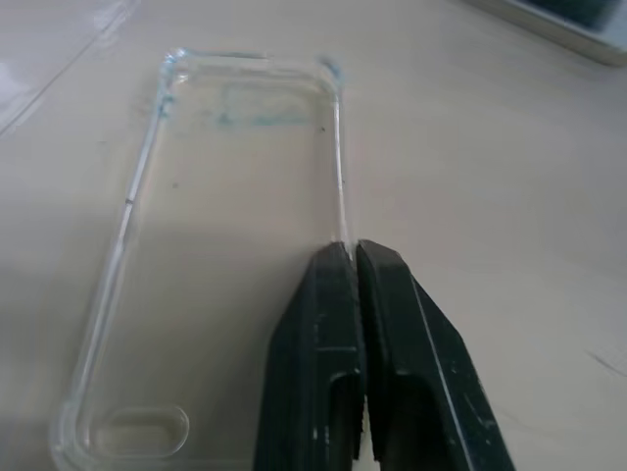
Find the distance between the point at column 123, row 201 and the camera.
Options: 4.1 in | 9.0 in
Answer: 4.1 in
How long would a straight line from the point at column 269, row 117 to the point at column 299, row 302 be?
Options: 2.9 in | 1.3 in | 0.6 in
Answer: 2.9 in
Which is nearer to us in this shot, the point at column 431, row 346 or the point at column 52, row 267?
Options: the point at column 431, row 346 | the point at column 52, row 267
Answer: the point at column 431, row 346
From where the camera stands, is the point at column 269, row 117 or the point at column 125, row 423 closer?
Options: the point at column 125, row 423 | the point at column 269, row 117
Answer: the point at column 125, row 423
